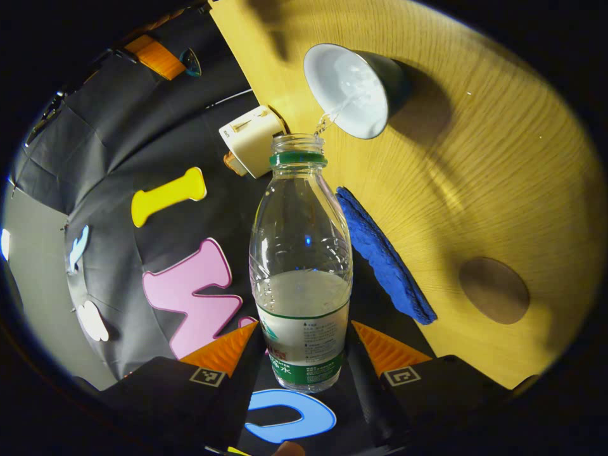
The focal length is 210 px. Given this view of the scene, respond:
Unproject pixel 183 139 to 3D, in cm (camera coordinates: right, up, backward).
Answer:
(-50.6, 42.6, -67.7)

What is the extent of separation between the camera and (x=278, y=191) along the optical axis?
9.5 centimetres

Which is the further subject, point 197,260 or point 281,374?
point 197,260

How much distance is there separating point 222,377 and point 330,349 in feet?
0.21

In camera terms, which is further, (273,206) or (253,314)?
(253,314)

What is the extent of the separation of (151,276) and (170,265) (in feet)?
0.29

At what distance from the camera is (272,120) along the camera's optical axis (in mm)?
445

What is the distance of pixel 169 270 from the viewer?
0.48 meters

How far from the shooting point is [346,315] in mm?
105

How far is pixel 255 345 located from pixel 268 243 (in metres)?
0.08

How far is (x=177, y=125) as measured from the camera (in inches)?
24.65

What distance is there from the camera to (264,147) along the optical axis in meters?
0.51

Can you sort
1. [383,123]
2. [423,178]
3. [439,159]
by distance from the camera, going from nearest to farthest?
[383,123]
[439,159]
[423,178]

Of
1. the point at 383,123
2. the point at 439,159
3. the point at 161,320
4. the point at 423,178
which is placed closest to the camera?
the point at 383,123

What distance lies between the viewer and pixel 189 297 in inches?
17.44

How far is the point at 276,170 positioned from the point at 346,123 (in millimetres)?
67

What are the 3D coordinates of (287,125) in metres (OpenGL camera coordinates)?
(-0.042, 0.295, -0.458)

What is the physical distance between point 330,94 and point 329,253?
0.12 meters

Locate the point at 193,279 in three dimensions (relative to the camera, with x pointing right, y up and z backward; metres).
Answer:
(-0.289, -0.151, -0.465)

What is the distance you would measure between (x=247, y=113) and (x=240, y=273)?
0.47 m

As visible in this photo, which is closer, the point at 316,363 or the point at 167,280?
the point at 316,363

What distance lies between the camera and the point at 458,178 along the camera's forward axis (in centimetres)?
10.8

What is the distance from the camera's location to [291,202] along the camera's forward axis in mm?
93
